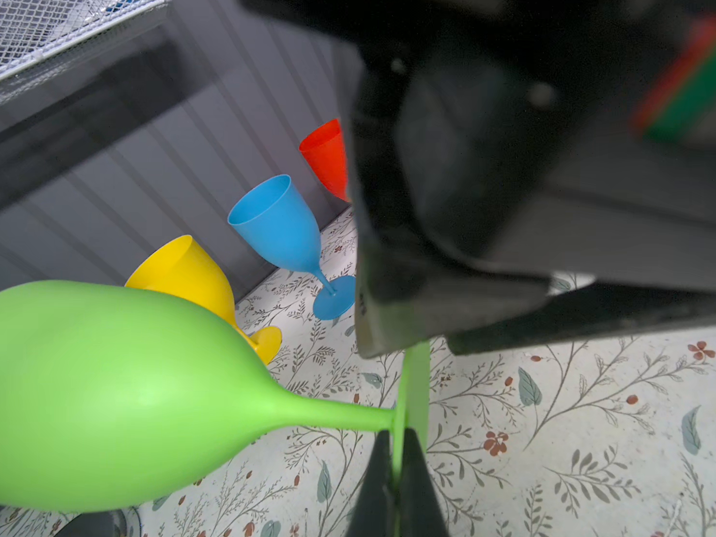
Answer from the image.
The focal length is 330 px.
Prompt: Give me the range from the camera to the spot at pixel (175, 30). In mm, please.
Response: 473 millimetres

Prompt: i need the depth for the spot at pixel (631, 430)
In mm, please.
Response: 208 millimetres

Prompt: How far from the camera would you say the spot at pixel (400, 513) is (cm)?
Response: 6.8 centimetres

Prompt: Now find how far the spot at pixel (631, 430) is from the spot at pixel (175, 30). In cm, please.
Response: 65.6 centimetres

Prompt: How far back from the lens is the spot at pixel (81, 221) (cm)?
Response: 49.5 centimetres

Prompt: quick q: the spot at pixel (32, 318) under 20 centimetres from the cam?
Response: yes

